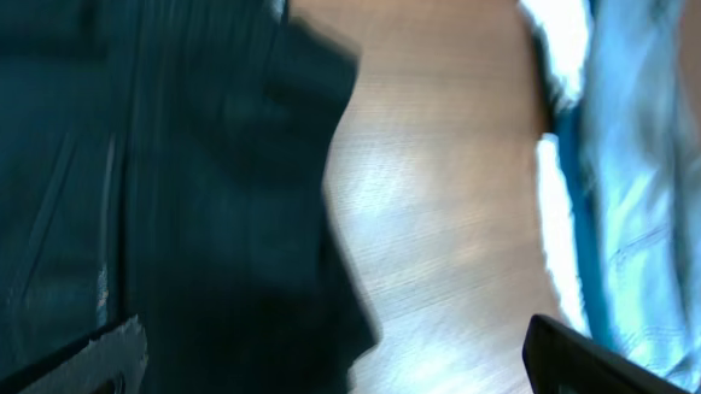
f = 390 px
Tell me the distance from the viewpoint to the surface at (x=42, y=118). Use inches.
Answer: 6.8
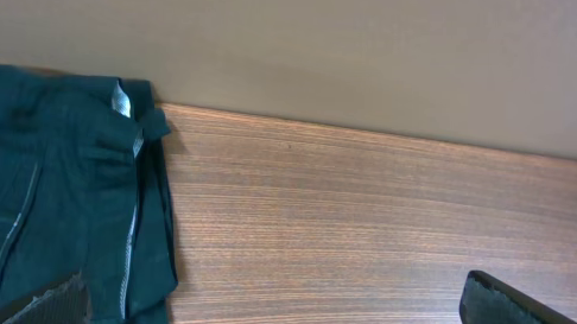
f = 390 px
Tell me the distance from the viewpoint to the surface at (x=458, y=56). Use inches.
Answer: 16.0
